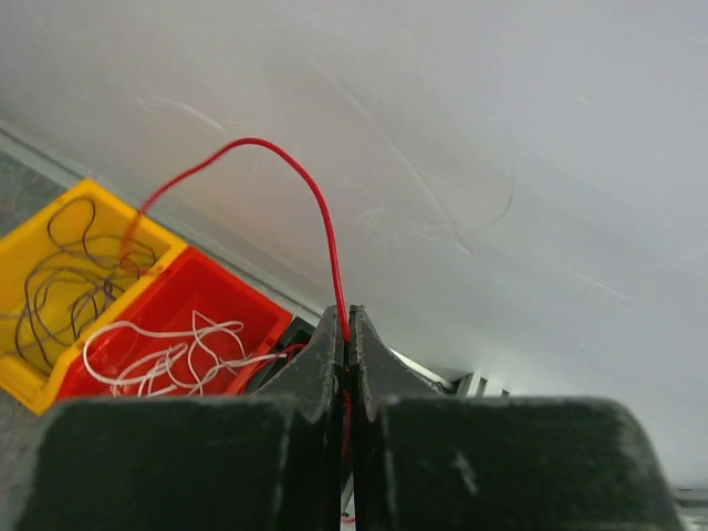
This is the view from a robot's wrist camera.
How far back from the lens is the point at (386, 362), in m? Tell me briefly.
About 0.096 m.
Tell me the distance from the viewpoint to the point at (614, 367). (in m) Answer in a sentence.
That's 0.384 m.
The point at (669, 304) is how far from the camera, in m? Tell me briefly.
Depth: 0.304 m.
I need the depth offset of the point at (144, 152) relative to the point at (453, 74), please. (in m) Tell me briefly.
About 0.208 m further away.
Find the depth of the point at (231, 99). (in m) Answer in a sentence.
I'd say 0.341 m.
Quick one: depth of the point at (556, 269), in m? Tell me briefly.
Close to 0.325 m.
